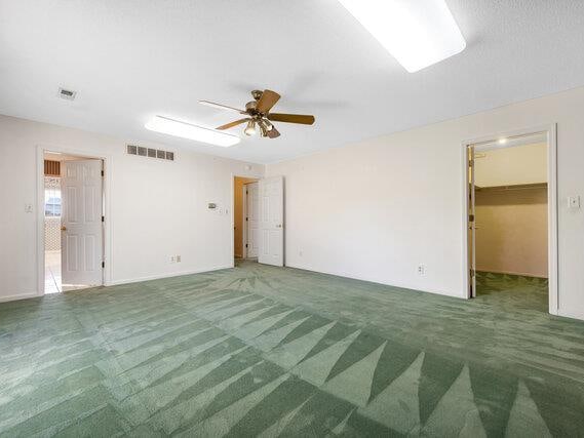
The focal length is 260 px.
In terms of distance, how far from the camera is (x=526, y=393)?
63.8 inches

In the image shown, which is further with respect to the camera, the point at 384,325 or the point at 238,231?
the point at 238,231

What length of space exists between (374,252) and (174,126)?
12.3 ft

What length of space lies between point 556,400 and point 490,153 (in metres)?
5.15

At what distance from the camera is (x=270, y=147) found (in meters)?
5.04

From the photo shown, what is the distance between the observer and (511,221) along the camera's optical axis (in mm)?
5095

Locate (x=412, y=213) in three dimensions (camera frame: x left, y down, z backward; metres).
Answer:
(-1.91, -0.08, -4.05)

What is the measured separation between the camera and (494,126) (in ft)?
10.8

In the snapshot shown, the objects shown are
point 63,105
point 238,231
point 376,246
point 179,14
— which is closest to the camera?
point 179,14

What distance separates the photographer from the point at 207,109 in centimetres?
328

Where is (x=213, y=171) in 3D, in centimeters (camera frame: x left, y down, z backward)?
(170, -104, -568)

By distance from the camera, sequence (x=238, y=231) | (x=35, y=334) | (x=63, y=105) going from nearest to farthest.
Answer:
1. (x=35, y=334)
2. (x=63, y=105)
3. (x=238, y=231)

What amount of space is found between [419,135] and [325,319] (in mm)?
3098

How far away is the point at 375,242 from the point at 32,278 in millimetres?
5268

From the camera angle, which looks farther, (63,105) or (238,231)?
(238,231)

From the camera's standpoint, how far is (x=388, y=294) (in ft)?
12.3

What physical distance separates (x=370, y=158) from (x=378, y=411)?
12.8 ft

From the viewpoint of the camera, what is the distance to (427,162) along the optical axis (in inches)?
153

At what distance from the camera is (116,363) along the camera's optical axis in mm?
2026

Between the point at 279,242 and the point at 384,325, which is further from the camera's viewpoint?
the point at 279,242

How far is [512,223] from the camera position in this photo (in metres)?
5.08

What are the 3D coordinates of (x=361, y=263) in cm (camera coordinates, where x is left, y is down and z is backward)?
(-129, 81, -472)

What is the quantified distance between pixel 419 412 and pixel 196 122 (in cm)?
397
